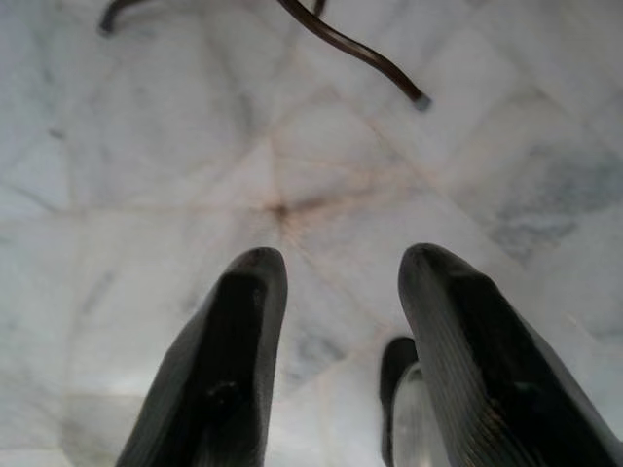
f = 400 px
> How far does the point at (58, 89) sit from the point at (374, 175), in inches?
25.5 inches
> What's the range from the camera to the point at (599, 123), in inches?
30.2 inches
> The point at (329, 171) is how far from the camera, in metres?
0.671 metres
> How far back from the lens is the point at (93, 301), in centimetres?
66.5 centimetres
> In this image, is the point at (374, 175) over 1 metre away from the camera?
Nope
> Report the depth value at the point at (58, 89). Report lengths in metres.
0.782 metres
